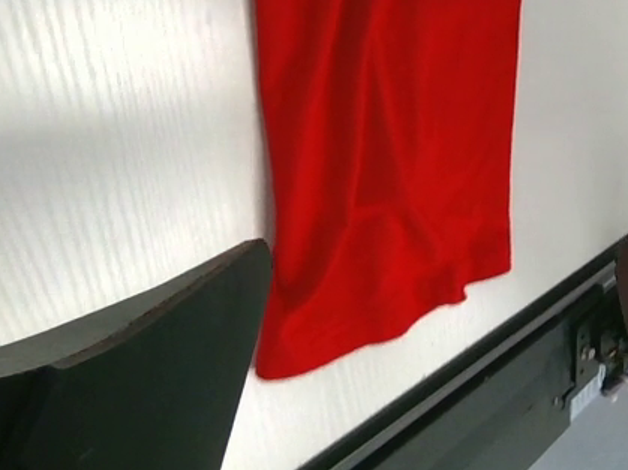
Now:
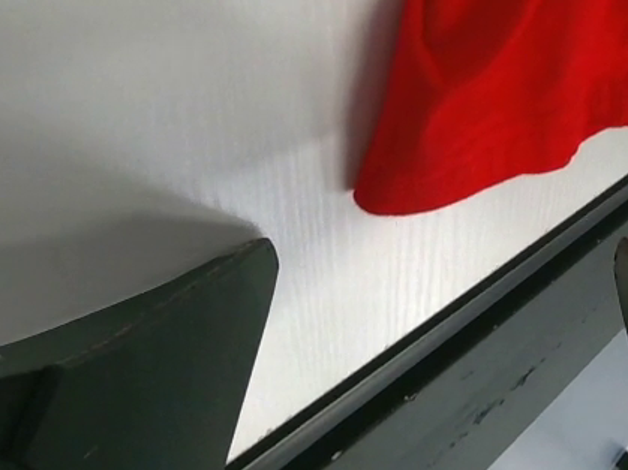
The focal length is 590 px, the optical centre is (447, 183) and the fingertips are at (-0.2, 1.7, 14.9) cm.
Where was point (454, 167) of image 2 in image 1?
[312, 349]
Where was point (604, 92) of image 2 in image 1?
[425, 286]
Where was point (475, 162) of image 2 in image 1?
[327, 344]
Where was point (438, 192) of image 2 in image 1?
[304, 364]
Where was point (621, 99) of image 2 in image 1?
[437, 289]
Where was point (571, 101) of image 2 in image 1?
[391, 299]
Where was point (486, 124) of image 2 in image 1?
[329, 322]
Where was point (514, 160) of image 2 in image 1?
[358, 338]
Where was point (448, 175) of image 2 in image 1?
[310, 354]
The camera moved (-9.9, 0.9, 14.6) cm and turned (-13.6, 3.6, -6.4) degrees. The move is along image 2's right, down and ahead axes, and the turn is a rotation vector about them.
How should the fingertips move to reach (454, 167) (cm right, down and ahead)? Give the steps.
Same point in image 1: (312, 349)
Lens distortion: small
Corrected for the turn = (312, 349) rotated by (13.6, -3.6, 6.4) degrees = (268, 189)
Parallax in x = 268 − 454 = -186 px
Pixels from centre = 268 − 447 = -179 px
Depth = (focal length × move right − pixels from centre × move ahead) / parallax = (590 × (-9.9) − (-179) × 14.6) / (-186) = (-5841 − (-2613.4)) / (-186) = -3227.6 / (-186) = 17.4 cm
Right of the camera = (x − centre x) × depth / focal length = (454 − 447) × 17.4 / 590 = 0.2 cm
Down from the camera = (y − centre y) × depth / focal length = (167 − 183) × 17.4 / 590 = -0.5 cm
From the fingertips = (right, down, depth) − fingertips = (0.2, -0.5, 17.4) − (-0.2, 1.7, 14.9) = (0.4, -2.2, 2.5) cm
Would the fingertips close on that exact spot? no
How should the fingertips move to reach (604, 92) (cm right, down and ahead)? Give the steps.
Same point in image 1: (425, 286)
Lens distortion: small
Corrected for the turn = (425, 286) rotated by (13.6, -3.6, 6.4) degrees = (385, 140)
Parallax in x = 385 − 604 = -219 px
Pixels from centre = 385 − 447 = -62 px
Depth = (focal length × move right − pixels from centre × move ahead) / parallax = (590 × (-9.9) − (-62) × 14.6) / (-219) = (-5841 − (-905.2)) / (-219) = -4935.8 / (-219) = 22.5 cm
Right of the camera = (x − centre x) × depth / focal length = (604 − 447) × 22.5 / 590 = 6.0 cm
Down from the camera = (y − centre y) × depth / focal length = (92 − 183) × 22.5 / 590 = -3.5 cm
From the fingertips = (right, down, depth) − fingertips = (6.0, -3.5, 22.5) − (-0.2, 1.7, 14.9) = (6.2, -5.2, 7.6) cm
Would the fingertips close on that exact spot? no
